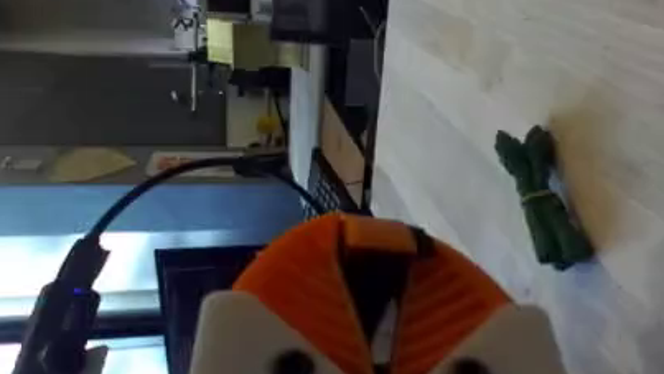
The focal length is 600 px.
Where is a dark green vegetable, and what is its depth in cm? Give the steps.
Position in the image: (546, 201)
Edge pixels: (523, 139), (571, 266)
Size in pixels = √((571 - 523)² + (266 - 139)²) = 136 px
True size ≈ 8.6 cm
Depth = focal length × true size / size in pixels = 600 × 8.6 / 136 = 37.9 cm
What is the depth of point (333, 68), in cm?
197.8
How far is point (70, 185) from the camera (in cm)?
281.2
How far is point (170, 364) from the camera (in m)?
2.033
